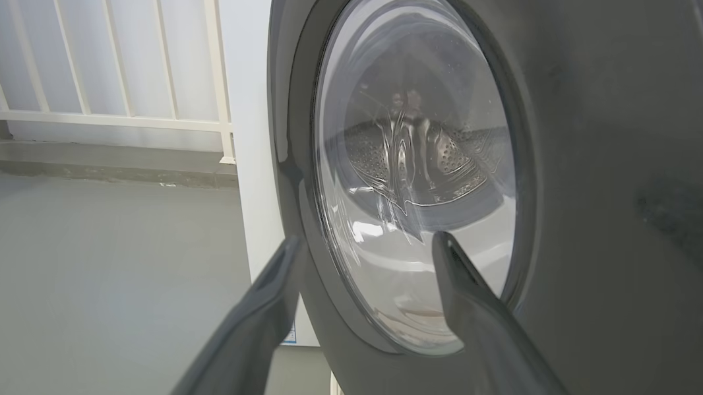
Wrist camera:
What's the depth of point column 499, row 385 in this frame?
6 cm
Distance from camera: which is greater, point column 173, row 306 or point column 12, row 221?
Point column 12, row 221
Between point column 55, row 358 and point column 49, row 362, what's the distance?
1 cm
Point column 499, row 385 is how far from point column 145, row 286?
91 cm
